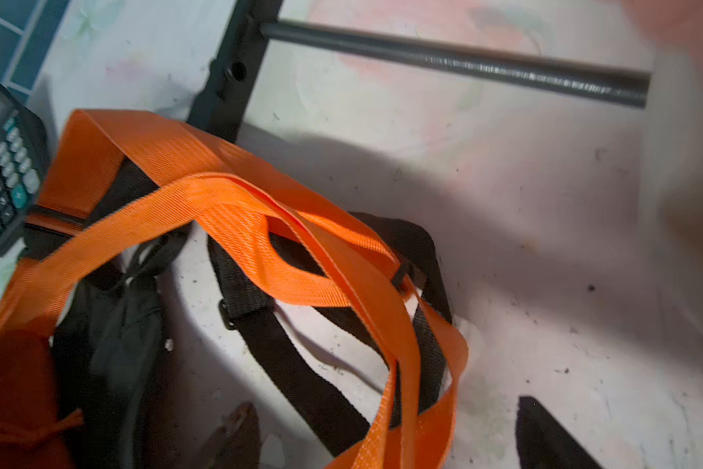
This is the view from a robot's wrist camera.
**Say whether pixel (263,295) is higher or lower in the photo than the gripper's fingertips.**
Pixel (263,295) is higher in the photo.

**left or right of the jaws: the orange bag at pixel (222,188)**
The answer is left.

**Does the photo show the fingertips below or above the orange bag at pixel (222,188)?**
In the photo, the fingertips are below the orange bag at pixel (222,188).

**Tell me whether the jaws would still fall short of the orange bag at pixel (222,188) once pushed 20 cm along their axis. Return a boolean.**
False

